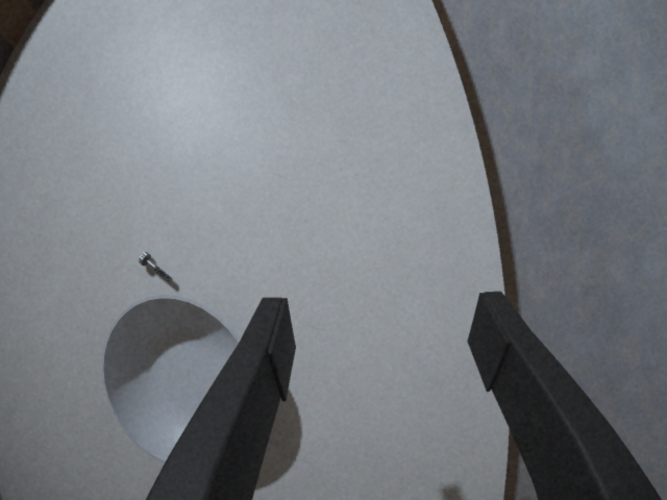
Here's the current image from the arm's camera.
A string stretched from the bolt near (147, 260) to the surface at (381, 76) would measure 33.2 cm.
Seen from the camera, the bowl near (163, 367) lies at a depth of 26.8 cm.
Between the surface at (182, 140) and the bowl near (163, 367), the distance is 24.4 cm.
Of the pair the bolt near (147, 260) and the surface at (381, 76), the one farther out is the surface at (381, 76).
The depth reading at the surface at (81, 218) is 29.4 cm.
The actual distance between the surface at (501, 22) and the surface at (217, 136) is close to 57.1 cm.
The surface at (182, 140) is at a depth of 31.1 cm.
